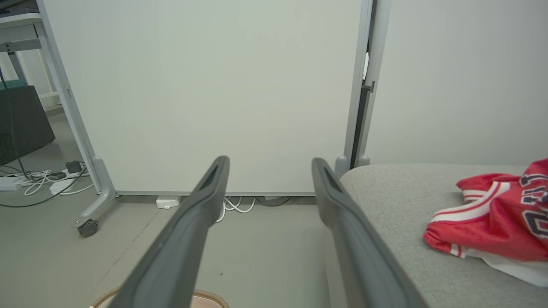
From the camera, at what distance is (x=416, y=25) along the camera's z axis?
1.842 ft

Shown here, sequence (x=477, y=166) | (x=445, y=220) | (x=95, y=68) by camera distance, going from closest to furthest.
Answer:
(x=445, y=220)
(x=477, y=166)
(x=95, y=68)

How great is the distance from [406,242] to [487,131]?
0.706 m

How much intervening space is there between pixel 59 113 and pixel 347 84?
11.054 ft

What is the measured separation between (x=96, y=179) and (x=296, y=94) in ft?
3.341

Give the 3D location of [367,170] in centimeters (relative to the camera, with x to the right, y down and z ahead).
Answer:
(21.2, 4.0, 46.3)

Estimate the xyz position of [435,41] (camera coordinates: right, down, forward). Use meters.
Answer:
(0.465, -0.319, 0.574)

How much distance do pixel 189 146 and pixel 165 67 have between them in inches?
10.77

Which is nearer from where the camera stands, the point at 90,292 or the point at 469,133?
the point at 90,292

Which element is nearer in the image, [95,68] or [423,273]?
[423,273]

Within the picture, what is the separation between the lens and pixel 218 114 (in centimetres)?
71.4

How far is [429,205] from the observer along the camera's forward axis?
325 millimetres

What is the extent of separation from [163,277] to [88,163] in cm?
121.0

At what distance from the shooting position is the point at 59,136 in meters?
1.848

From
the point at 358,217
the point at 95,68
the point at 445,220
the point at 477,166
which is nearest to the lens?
the point at 358,217

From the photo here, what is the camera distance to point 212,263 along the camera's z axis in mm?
648

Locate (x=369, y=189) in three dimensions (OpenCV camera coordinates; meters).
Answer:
(0.188, 0.070, 0.401)

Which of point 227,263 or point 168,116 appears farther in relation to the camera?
point 168,116

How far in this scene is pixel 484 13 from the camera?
52.9cm

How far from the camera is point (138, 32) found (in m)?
0.615

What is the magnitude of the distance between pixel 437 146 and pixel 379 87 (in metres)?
0.313

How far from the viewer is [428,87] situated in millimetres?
631

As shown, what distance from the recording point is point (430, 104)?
654 mm
